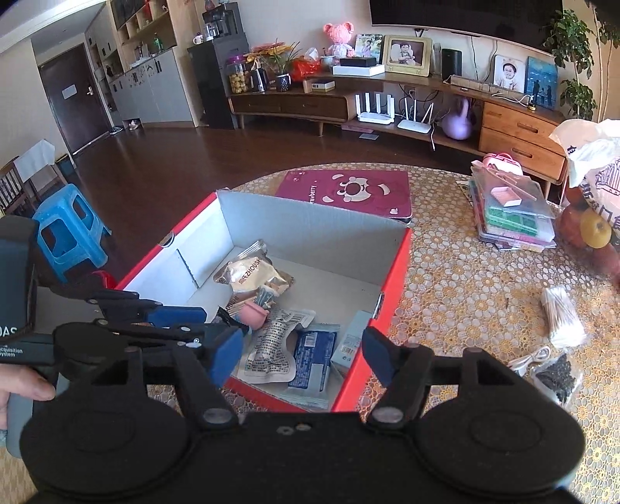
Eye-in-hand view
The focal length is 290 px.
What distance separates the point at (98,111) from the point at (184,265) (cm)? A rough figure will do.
563 cm or so.

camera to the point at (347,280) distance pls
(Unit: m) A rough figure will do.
The point at (347,280) sits about 0.39 m away.

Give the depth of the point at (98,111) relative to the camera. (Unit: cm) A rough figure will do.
The camera is 370 cm from the point at (98,111).

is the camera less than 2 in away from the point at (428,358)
nope

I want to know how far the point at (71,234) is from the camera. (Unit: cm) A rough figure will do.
Roughly 122 cm from the viewpoint.

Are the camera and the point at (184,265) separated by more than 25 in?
nope

